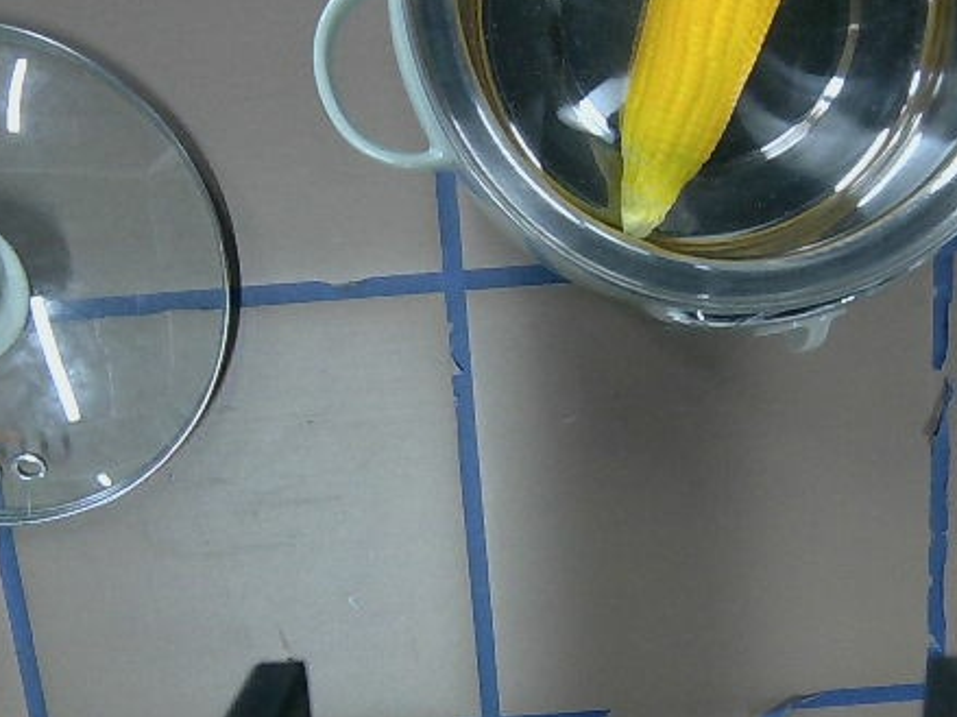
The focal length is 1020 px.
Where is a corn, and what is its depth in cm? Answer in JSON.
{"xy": [698, 51], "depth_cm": 39.1}
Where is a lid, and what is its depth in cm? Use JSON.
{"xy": [11, 271], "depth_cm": 45.0}
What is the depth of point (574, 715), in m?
0.54
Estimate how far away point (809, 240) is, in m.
0.39
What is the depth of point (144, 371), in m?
0.50
